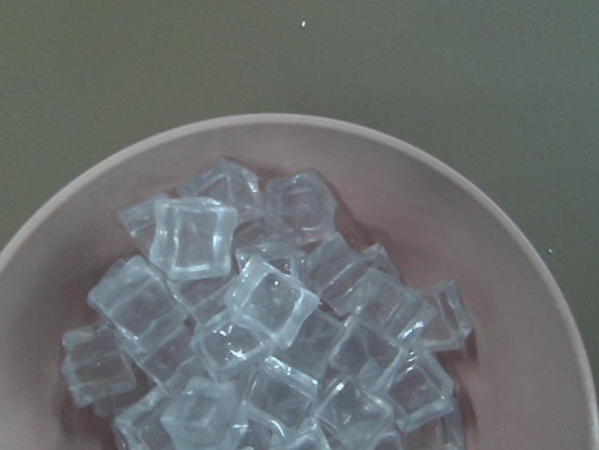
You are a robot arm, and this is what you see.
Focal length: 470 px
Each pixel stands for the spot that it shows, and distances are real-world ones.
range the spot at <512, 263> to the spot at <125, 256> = 147mm
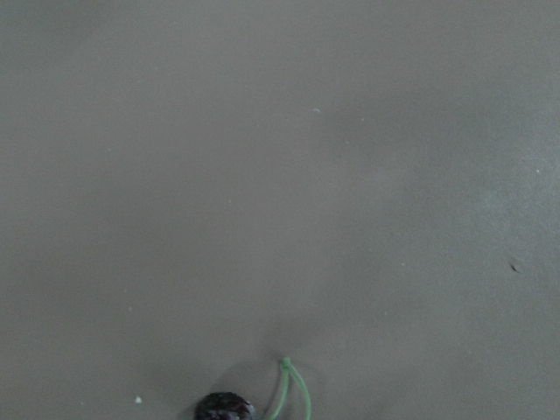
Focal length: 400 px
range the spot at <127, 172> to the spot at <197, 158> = 39mm
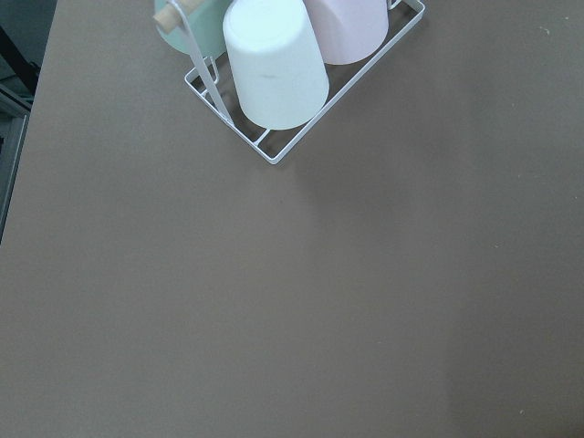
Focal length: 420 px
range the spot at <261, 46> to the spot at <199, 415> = 317mm
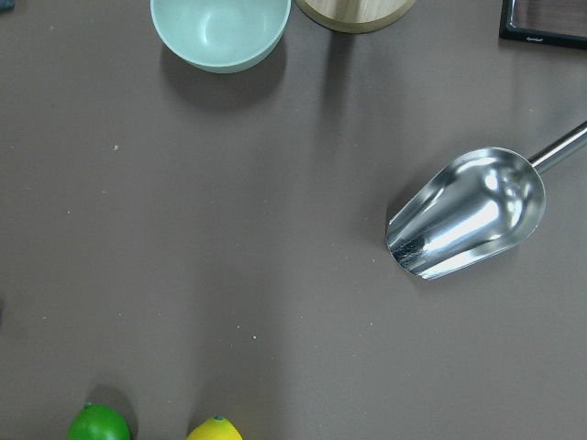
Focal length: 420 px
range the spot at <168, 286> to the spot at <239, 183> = 130mm
